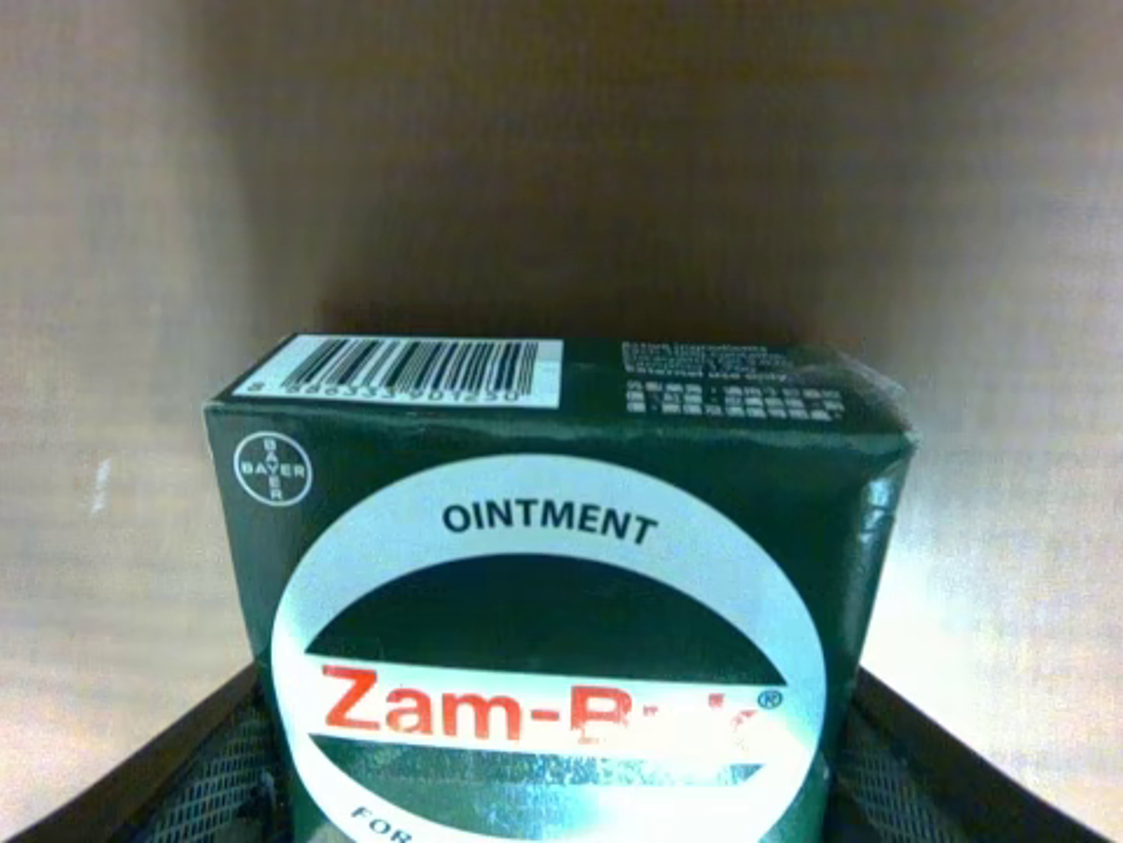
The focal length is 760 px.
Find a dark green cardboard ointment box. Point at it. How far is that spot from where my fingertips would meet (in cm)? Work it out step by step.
Where the fingertips would meet: at (522, 692), depth ≈ 9.5 cm
Dark green cardboard ointment box: at (557, 528), depth ≈ 6.5 cm
Ahead = object depth - fingertip depth = 6.5 - 9.5 = -3.0 cm
Right of the fingertips ≈ 0.3 cm
Down from the fingertips ≈ -2.5 cm
Straight-line distance = √(ahead² + right² + down²) = √((-3.0)² + 0.3² + (-2.5)²) = 3.9 cm
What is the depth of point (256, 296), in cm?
9.3
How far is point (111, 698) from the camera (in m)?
0.131
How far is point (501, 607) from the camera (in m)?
0.068
